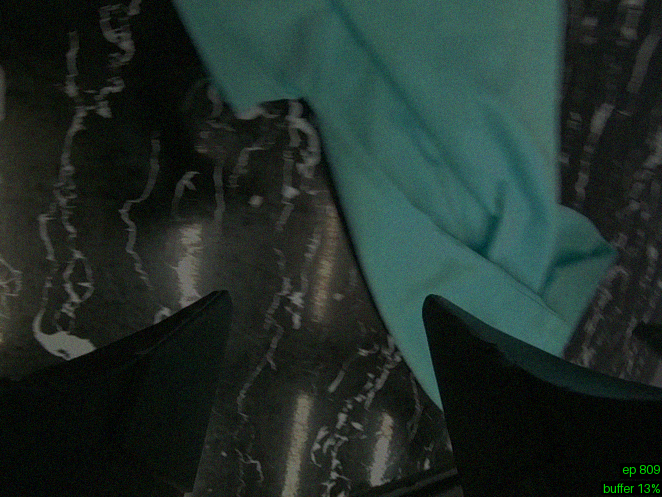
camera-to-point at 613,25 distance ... 0.32 m
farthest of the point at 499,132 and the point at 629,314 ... the point at 629,314
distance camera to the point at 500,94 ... 0.25 m
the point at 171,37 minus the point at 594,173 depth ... -0.20 m
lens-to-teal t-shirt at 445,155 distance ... 0.27 m
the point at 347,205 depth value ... 0.25 m
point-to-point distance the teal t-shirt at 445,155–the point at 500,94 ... 0.05 m
